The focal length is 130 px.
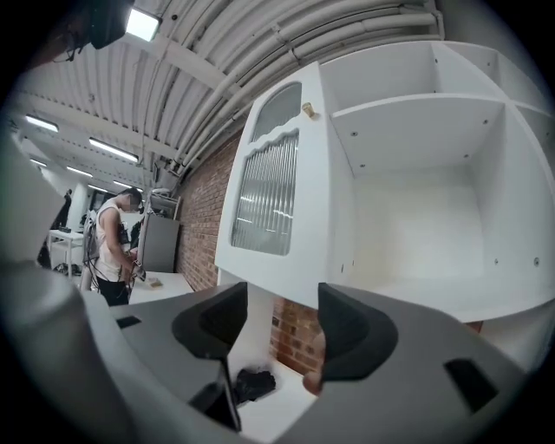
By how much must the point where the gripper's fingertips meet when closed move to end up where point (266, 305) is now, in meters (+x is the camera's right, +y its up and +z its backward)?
(-0.041, -0.274, -0.341)

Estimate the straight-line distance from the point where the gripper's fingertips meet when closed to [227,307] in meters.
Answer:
0.05

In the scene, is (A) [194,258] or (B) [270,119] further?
(A) [194,258]

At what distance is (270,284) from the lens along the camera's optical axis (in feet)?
0.62

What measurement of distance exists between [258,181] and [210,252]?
101.5cm

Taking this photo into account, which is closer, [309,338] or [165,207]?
[309,338]

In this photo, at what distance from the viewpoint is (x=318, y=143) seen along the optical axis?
0.18 m

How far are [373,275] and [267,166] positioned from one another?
0.41 metres

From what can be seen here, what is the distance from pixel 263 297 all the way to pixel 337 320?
44.0 cm

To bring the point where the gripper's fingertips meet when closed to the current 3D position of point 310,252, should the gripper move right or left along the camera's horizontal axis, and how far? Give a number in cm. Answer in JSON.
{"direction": "right", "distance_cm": 4.5}

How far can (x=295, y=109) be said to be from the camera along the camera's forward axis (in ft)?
0.83

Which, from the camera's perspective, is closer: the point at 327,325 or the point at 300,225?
the point at 327,325

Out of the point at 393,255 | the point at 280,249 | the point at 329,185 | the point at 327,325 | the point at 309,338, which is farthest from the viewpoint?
the point at 309,338

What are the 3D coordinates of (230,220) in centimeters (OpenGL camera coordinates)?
(-12.1, -0.1, -31.1)

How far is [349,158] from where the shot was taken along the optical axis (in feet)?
1.04

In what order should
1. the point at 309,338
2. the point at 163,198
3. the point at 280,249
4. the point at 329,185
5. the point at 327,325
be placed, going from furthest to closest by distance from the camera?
the point at 163,198, the point at 309,338, the point at 280,249, the point at 329,185, the point at 327,325

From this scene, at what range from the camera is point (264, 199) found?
247mm

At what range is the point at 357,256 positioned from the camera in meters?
0.35

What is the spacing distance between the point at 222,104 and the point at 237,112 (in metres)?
0.45

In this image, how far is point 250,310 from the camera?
1.268 feet

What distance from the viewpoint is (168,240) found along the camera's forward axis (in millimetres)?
1696

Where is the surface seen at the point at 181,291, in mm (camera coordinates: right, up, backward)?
(-985, -724, -1042)

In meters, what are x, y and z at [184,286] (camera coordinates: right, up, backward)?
(-1.062, -0.744, -1.181)

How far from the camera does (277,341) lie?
486mm

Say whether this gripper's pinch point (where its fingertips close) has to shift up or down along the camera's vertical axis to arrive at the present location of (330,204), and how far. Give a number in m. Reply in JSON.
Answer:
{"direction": "up", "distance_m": 0.073}

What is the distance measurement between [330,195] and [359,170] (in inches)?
11.96

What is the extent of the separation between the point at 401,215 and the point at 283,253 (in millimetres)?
360
